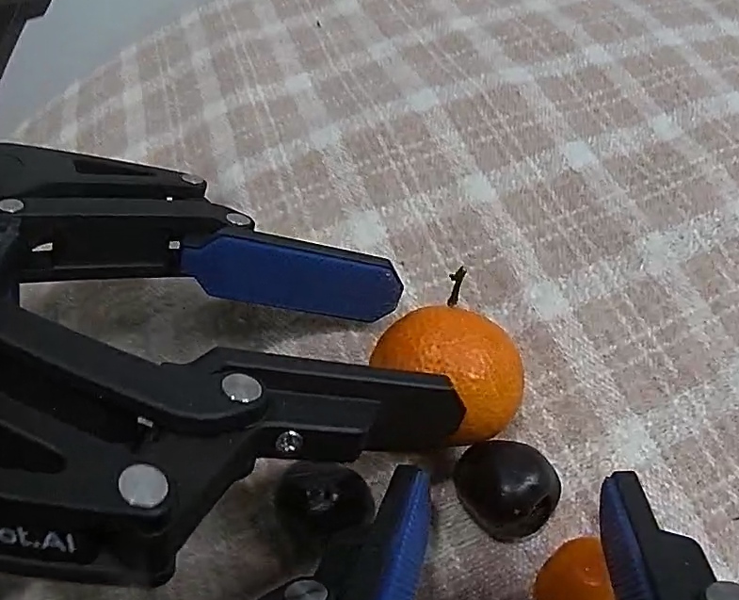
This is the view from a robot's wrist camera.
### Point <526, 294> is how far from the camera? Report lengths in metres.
0.168 m

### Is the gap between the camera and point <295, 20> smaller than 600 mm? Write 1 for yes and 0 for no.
1

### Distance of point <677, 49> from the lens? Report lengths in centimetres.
21.0 cm

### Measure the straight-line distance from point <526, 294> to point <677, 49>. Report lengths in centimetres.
14.3 cm

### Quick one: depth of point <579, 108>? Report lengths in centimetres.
20.1 cm

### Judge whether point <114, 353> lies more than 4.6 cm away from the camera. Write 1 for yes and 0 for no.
1

